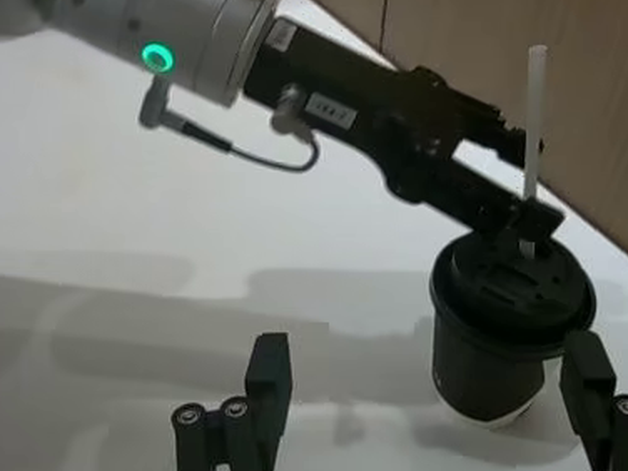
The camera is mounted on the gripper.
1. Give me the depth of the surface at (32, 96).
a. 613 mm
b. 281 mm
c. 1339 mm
a.
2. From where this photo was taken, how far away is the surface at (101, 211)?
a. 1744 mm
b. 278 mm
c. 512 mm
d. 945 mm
c.
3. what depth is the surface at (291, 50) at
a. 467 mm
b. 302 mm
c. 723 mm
b.
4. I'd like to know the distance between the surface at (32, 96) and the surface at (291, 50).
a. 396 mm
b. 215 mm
a.
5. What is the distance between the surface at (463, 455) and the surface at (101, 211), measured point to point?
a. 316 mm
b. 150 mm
a.
